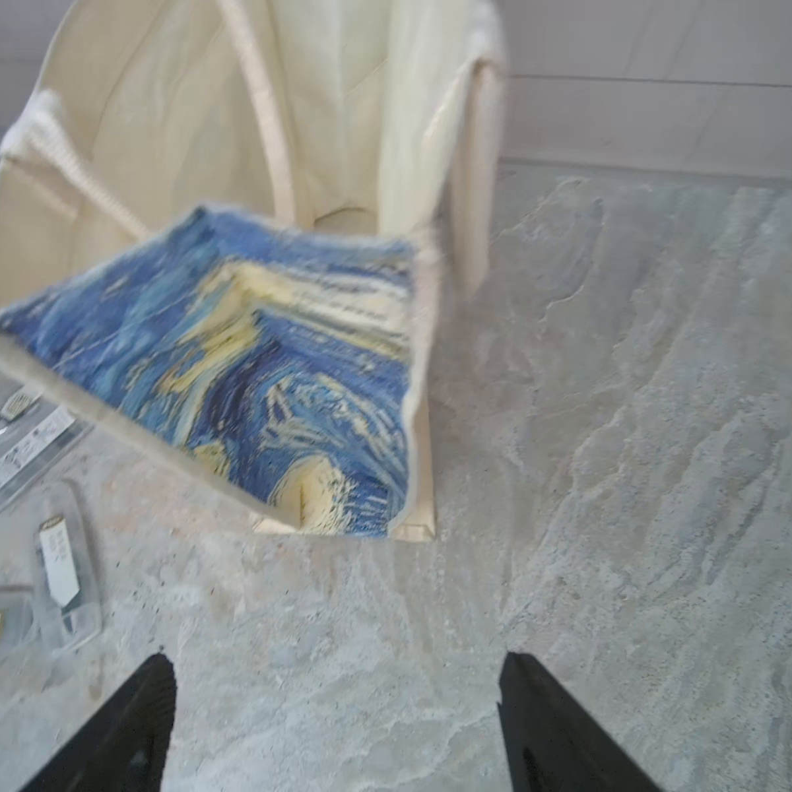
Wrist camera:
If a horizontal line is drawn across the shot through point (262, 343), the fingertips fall below it.
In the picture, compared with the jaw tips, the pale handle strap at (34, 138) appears higher.
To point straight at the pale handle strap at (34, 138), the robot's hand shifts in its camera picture up.
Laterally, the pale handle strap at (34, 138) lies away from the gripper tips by 4.7 inches to the left.
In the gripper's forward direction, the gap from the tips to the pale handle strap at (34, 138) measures 5.4 inches.
